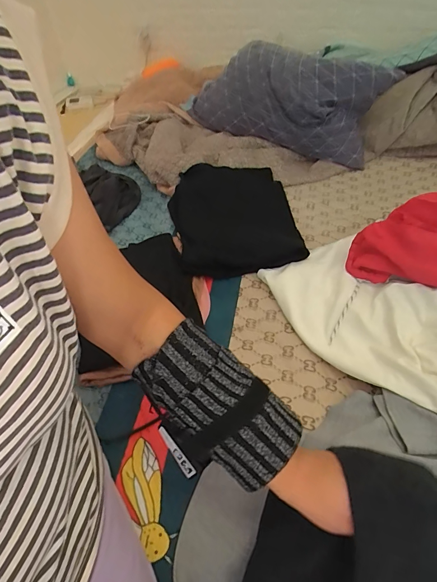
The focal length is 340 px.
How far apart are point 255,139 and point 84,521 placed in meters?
1.017

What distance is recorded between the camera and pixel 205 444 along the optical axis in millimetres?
338

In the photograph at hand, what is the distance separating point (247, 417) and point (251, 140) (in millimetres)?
917

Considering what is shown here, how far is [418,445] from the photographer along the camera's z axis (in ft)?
1.436

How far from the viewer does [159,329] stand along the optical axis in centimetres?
34.7

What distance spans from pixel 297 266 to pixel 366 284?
0.131m

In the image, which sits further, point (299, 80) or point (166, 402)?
point (299, 80)

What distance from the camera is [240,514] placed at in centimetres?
44.0

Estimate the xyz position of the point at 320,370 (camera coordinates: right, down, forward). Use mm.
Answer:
(169, 132, 574)

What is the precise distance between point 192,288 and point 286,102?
63.8 centimetres

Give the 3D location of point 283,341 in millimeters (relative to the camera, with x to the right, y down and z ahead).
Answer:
(117, 91, 616)

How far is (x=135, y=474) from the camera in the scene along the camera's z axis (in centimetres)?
48.3

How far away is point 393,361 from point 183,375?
0.355m

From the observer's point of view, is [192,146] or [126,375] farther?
[192,146]

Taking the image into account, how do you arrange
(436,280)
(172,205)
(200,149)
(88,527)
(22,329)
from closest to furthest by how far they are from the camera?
(22,329), (88,527), (436,280), (172,205), (200,149)

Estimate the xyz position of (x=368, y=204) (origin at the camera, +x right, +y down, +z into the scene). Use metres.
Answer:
(0.393, -0.227, 0.904)

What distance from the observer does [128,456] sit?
50.2 centimetres

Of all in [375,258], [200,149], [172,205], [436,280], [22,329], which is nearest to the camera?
[22,329]

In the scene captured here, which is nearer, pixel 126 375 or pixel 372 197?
pixel 126 375

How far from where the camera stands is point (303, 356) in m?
0.592

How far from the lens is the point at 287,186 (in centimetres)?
95.6

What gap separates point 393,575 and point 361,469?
0.074 m

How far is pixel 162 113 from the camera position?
49.09 inches
